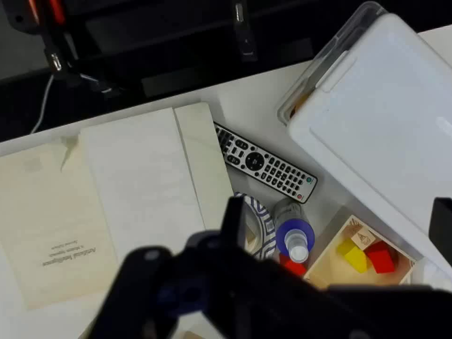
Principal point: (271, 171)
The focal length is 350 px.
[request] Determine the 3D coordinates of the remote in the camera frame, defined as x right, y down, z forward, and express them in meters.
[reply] (-0.009, -0.005, 0.557)
